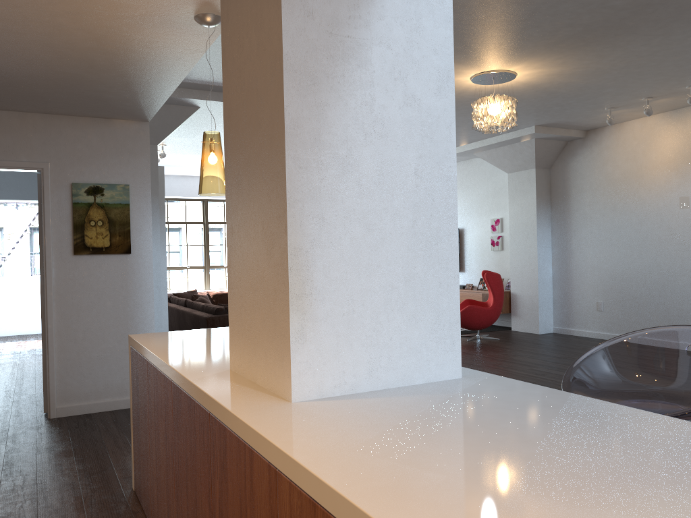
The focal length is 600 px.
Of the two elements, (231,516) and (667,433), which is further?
(231,516)

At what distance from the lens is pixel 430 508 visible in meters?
0.96

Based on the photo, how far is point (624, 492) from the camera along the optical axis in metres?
1.00

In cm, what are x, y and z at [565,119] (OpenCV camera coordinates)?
(288, -183, 782)

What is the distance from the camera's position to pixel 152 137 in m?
6.47

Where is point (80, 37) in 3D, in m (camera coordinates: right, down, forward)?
(-1.45, -1.21, 3.27)

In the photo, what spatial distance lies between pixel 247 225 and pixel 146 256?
3.57 metres

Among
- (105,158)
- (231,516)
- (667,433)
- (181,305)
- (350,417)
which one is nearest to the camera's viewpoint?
(667,433)

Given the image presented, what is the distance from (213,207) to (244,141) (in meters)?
11.1

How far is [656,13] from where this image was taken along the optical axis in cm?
439

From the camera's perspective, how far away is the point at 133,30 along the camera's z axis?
319 cm

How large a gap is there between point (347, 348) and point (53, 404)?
4066 millimetres

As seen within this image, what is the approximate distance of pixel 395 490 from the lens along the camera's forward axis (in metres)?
1.04

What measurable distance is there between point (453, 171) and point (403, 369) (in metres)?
0.66

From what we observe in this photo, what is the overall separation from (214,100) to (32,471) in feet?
12.8

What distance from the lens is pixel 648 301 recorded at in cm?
786

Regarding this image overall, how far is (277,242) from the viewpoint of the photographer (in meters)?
1.75

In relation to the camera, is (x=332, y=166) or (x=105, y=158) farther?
(x=105, y=158)

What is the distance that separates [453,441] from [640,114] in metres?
7.65

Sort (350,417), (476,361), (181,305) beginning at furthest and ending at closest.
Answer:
(181,305), (476,361), (350,417)

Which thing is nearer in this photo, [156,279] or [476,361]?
[156,279]

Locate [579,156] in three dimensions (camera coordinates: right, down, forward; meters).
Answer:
(3.44, -1.50, 8.77)

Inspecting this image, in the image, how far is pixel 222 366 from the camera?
2279mm
